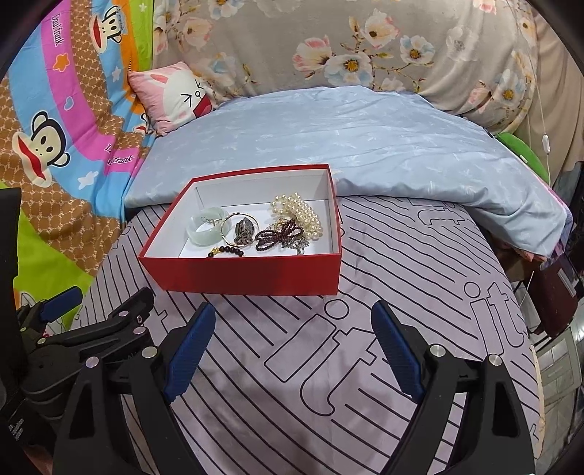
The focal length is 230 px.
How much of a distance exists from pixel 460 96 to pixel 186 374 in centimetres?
124.0

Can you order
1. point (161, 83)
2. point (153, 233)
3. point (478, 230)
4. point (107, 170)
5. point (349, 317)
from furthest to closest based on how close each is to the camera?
point (161, 83) > point (107, 170) > point (478, 230) > point (153, 233) > point (349, 317)

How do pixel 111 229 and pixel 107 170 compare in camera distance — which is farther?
pixel 107 170

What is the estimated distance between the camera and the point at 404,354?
7.4 cm

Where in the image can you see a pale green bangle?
(204,230)

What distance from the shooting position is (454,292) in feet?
0.70

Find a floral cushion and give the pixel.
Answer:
(365, 44)

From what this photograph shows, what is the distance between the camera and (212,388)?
0.584 ft

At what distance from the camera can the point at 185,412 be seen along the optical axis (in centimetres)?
15.8

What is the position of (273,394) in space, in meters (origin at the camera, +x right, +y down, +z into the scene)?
(-0.017, 0.134, 0.173)

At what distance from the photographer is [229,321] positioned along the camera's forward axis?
0.23m

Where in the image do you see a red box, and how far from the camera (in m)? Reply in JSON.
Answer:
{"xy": [248, 274], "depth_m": 0.219}

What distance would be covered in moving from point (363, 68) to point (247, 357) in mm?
1118

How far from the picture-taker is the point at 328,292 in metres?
0.24

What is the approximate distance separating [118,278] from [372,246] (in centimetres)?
38.3

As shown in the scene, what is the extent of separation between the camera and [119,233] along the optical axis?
15.31 inches

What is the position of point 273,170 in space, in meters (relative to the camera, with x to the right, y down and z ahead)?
(-0.031, -0.116, 0.332)

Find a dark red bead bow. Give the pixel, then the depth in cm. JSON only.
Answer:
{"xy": [279, 234], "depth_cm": 30.2}

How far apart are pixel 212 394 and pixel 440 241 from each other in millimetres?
336

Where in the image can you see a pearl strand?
[298,212]

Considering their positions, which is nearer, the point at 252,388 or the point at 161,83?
the point at 252,388

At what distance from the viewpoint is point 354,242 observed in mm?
288
